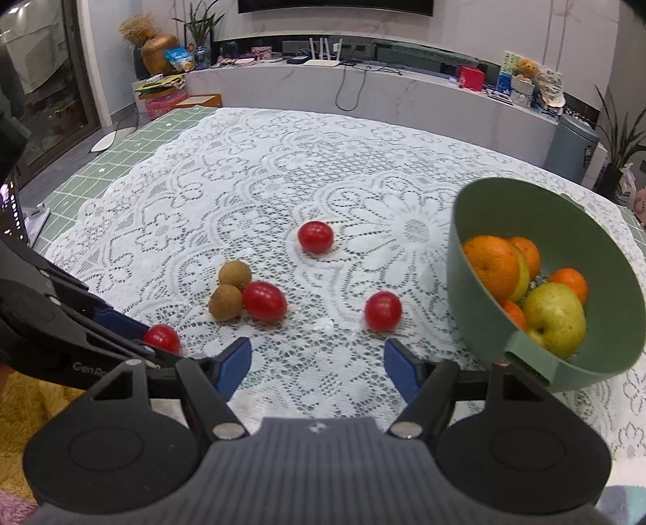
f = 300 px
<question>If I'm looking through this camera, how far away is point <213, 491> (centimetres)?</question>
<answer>Approx. 3.6 centimetres.</answer>
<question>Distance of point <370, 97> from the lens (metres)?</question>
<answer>Approx. 1.496 metres.</answer>
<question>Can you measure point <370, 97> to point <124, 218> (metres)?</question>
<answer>Approx. 1.581 metres.</answer>
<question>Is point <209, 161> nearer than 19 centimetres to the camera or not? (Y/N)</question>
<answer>N.</answer>
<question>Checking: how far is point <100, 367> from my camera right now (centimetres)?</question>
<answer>Approx. 9.6 centimetres.</answer>
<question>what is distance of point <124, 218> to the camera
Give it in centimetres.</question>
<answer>Approx. 32.8 centimetres.</answer>
